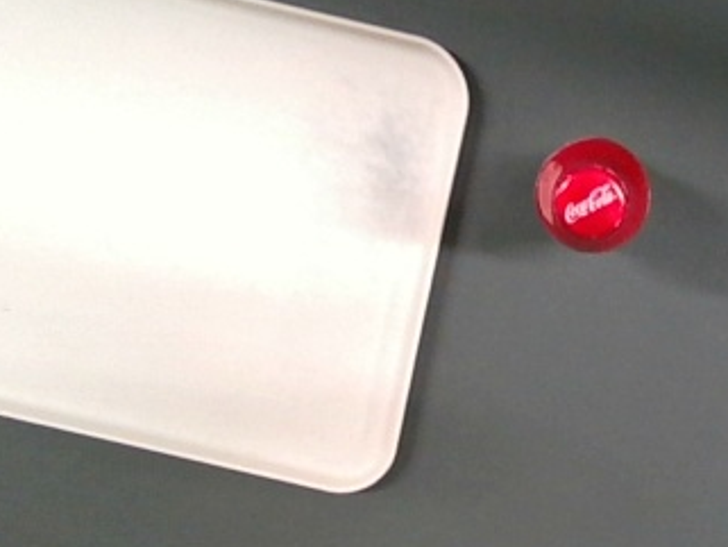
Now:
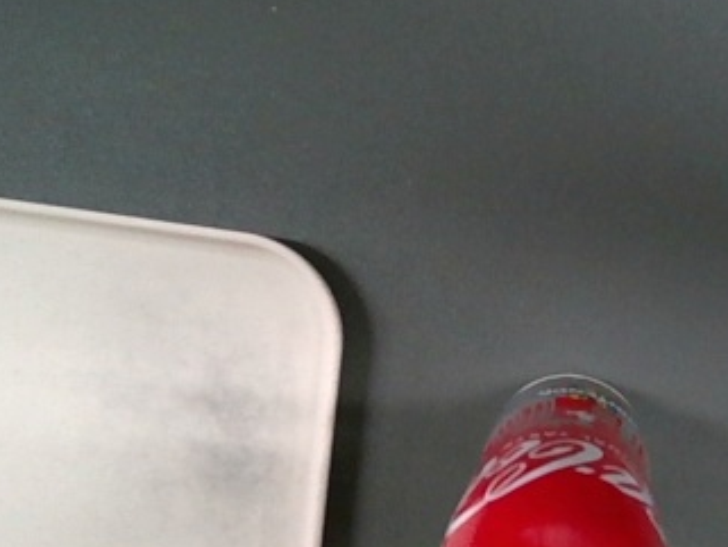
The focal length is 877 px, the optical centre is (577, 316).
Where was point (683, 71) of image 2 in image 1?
out of view
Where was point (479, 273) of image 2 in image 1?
[552, 77]
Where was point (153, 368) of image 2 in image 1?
[349, 118]
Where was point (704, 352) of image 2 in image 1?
[680, 139]
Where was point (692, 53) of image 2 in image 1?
out of view
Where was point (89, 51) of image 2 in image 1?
out of view
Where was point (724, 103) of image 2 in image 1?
out of view
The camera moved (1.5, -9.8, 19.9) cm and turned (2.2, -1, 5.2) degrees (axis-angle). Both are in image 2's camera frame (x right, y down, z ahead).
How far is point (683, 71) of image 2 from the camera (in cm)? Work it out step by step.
In image 1: out of view, so can't triangulate
Depth ≈ 28.2 cm
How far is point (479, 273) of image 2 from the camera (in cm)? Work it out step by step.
In image 1: (552, 77)
Lens distortion: small
Without the rotation = (552, 77) rotated by (-2.2, 1, -5.2) degrees = (548, 115)
Shift in y = 115 - 273 = -158 px
Pixels from centre = 115 - 316 = -201 px
Depth = (focal length × move down - pixels from centre × move ahead) / shift = (877 × (-9.8) - (-201) × 19.9) / (-158) = (-8594.6 - (-3999.9)) / (-158) = -4594.7 / (-158) = 29.1 cm
